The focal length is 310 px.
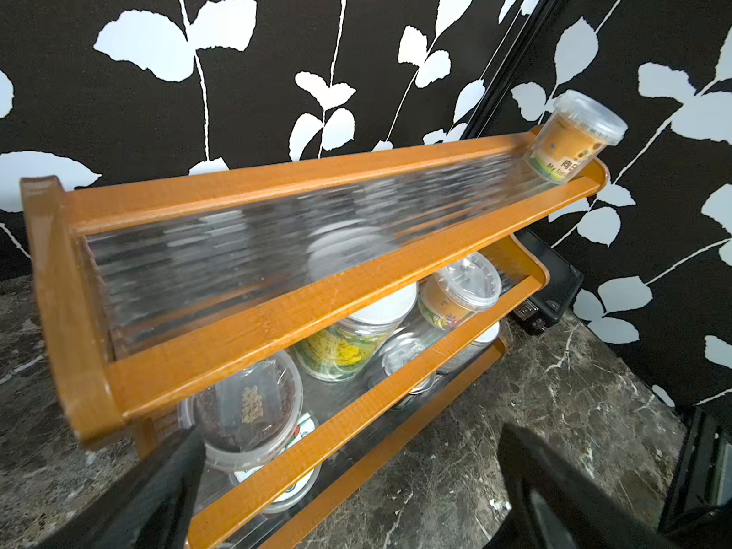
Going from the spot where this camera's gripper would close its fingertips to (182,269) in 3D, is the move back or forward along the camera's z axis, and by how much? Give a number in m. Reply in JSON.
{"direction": "forward", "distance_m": 0.038}

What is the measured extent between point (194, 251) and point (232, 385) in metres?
0.084

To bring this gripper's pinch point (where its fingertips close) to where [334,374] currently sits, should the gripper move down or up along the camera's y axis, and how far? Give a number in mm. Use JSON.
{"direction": "down", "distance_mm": 29}

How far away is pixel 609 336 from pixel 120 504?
0.920m

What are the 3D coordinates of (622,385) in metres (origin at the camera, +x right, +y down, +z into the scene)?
(0.494, 0.200, 0.625)

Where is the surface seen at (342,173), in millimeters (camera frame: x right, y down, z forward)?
(-17, -66, 214)

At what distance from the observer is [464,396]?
1.607 ft

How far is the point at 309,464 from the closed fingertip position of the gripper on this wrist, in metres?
0.154

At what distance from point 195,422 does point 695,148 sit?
825mm

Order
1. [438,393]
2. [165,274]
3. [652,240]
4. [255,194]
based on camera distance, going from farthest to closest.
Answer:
[652,240]
[438,393]
[255,194]
[165,274]

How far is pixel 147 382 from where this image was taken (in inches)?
3.98

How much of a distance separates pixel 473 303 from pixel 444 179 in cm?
11.2

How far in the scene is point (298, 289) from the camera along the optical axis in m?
0.147

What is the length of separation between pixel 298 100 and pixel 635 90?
62.8 cm

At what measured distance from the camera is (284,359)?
0.198m

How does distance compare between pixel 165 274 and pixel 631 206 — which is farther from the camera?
pixel 631 206

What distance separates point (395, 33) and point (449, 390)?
0.525m

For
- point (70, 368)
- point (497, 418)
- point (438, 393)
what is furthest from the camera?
point (497, 418)

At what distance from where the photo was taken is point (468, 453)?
438 mm

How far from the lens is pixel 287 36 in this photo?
39.2cm

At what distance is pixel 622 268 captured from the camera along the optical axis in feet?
2.257

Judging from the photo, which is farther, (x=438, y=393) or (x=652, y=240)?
(x=652, y=240)

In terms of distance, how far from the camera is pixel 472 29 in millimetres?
582

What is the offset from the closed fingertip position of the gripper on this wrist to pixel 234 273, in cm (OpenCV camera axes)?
(-5.8, -4.8, 4.6)

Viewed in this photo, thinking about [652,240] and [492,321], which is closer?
[492,321]

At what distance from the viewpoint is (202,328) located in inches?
4.68

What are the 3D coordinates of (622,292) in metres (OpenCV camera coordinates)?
(0.558, 0.035, 0.700)
